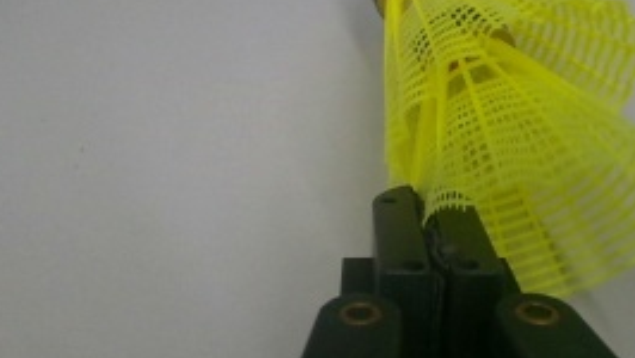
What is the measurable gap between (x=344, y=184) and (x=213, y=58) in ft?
0.191

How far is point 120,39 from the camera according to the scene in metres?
0.171

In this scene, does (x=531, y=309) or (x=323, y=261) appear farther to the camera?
(x=323, y=261)

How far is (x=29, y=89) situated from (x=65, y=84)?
0.011m

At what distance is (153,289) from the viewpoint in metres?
0.143

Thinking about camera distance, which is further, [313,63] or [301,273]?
[313,63]

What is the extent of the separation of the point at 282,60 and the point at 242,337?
0.082 m

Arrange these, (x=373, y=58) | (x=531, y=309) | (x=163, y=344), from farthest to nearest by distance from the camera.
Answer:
(x=373, y=58)
(x=163, y=344)
(x=531, y=309)

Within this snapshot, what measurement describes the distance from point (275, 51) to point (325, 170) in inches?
1.68

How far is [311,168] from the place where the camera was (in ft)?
0.489

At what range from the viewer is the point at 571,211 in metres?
0.116

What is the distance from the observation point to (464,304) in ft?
0.239

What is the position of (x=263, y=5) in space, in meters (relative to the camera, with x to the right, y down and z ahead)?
(-0.017, -0.055, 0.170)

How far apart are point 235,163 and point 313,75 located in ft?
0.117

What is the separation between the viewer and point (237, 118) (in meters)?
0.157

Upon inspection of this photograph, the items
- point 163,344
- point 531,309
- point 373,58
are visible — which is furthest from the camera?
point 373,58

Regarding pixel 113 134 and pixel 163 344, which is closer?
pixel 163 344

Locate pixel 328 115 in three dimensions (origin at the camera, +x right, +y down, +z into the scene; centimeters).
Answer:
(0.4, -1.9, 15.4)

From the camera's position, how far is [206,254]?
0.144 meters

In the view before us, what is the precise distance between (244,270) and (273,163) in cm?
3.1

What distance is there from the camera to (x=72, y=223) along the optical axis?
15.2 centimetres

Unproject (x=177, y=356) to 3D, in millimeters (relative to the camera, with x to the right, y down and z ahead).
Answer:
(-35, 46, 136)

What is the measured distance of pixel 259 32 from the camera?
0.166 meters
